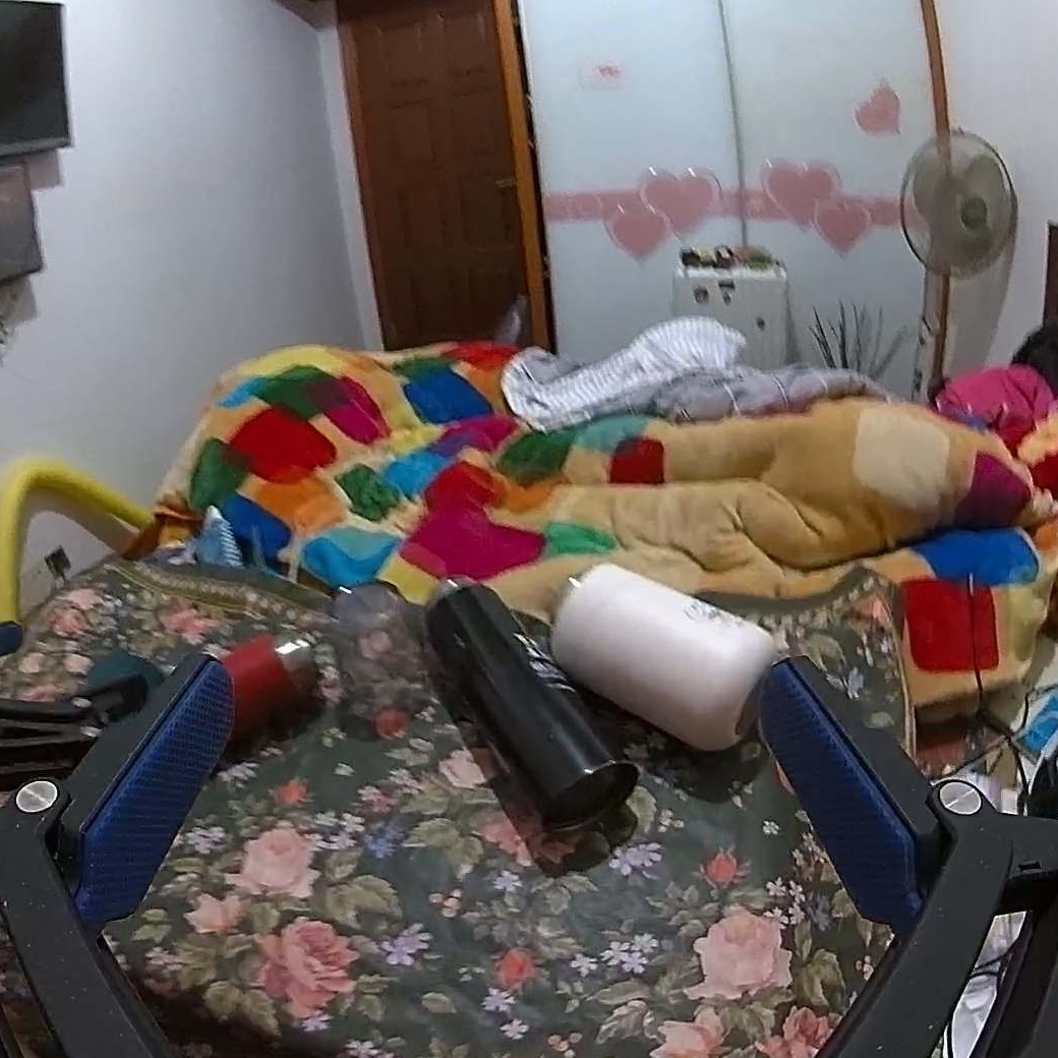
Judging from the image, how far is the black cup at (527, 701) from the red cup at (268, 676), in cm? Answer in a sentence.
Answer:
The straight-line distance between the black cup at (527, 701) and the red cup at (268, 676) is 18.8 centimetres.
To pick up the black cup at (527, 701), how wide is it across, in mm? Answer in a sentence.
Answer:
To grasp the black cup at (527, 701), the gripper must open about 59 millimetres.
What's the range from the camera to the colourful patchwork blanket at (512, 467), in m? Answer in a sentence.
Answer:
The distance between the lens and the colourful patchwork blanket at (512, 467) is 0.929 metres.
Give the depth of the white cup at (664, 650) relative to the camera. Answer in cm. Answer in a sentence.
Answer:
Seen from the camera, the white cup at (664, 650) lies at a depth of 35.1 centimetres.
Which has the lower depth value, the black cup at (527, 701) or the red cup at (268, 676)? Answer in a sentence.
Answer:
Weighing the black cup at (527, 701) against the red cup at (268, 676) for camera distance, the nearer is the black cup.
